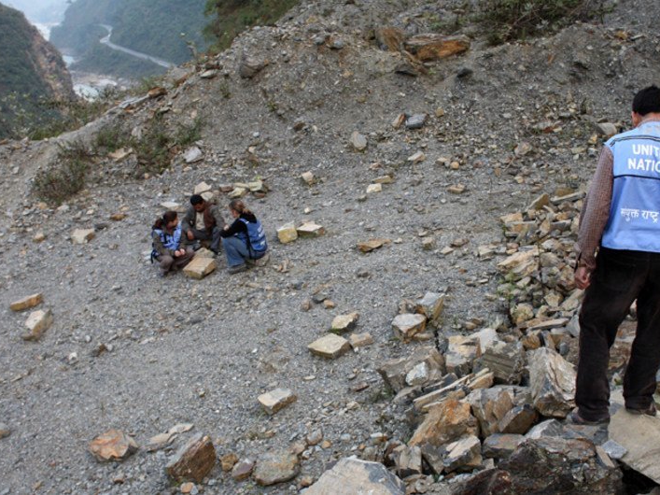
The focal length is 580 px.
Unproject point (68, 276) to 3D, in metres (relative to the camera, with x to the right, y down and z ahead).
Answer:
(-3.22, 0.36, 7.52)

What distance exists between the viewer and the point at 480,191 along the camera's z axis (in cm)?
755

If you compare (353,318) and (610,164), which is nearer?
(610,164)

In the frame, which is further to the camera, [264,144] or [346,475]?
[264,144]

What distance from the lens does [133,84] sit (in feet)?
47.1

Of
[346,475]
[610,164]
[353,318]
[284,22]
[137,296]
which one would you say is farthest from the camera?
[284,22]

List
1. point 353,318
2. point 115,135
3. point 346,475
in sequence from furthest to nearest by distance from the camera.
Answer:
point 115,135 → point 353,318 → point 346,475

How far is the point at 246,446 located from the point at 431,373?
4.45 ft

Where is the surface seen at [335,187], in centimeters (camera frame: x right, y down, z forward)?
(9, -89, 866)

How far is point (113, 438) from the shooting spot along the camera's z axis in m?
4.41

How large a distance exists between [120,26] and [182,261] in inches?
3116

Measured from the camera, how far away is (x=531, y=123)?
8858 millimetres

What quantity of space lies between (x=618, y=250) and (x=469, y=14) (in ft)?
33.4

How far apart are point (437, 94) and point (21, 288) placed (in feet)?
22.4

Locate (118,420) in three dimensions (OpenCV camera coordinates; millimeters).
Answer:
(-1670, 1374, 4778)

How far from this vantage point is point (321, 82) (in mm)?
10429

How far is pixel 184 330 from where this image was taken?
5950 mm

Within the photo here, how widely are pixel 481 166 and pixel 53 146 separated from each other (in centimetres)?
699

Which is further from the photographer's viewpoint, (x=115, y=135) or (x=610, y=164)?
(x=115, y=135)

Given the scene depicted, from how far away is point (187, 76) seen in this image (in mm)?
11176

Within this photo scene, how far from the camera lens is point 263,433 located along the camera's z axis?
4.09m

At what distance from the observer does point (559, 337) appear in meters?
3.93

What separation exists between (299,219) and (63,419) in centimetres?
384
